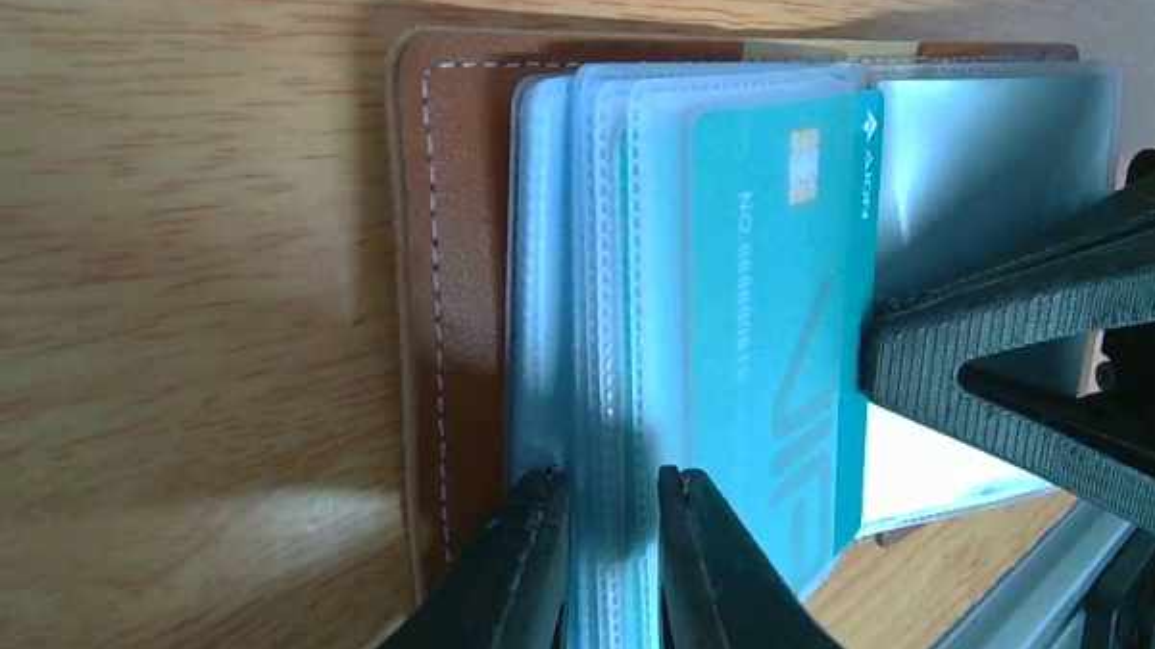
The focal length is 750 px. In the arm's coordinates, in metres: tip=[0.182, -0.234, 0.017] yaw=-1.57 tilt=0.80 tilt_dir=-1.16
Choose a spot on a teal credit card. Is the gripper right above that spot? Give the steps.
Teal credit card: pixel (783, 175)
Going straight down, the gripper lands at: (614, 512)
Error right in the image ≈ 0.030 m
Error up in the image ≈ 0.042 m
Image right, in the arm's axes = (cos(yaw), sin(yaw)) = (cos(-1.57), sin(-1.57)) = (0.001, -1.000)
Image up, in the arm's axes = (-sin(yaw), cos(yaw)) = (1.000, 0.001)
Move = error right × image right + error up × image up = 0.030 × (0.001, -1.000) + 0.042 × (1.000, 0.001) = (0.042, -0.030) m
New position = tip + move = (0.182, -0.234) + (0.042, -0.030) = (0.224, -0.264) m
Distance to move = √(0.042² + (-0.030)²) = 0.052 m
Lined up (within 0.02 m)? 0.052 ≥ 0.02, so no
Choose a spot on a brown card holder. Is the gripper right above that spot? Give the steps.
Brown card holder: pixel (454, 77)
Going straight down, the gripper lands at: (614, 512)
Error right in the image ≈ -0.017 m
Error up in the image ≈ 0.054 m
Image right, in the arm's axes = (cos(yaw), sin(yaw)) = (cos(-1.57), sin(-1.57)) = (0.001, -1.000)
Image up, in the arm's axes = (-sin(yaw), cos(yaw)) = (1.000, 0.001)
Move = error right × image right + error up × image up = -0.017 × (0.001, -1.000) + 0.054 × (1.000, 0.001) = (0.054, 0.017) m
New position = tip + move = (0.182, -0.234) + (0.054, 0.017) = (0.236, -0.217) m
Distance to move = √(0.054² + 0.017²) = 0.057 m
Lined up (within 0.02 m)? 0.057 ≥ 0.02, so no
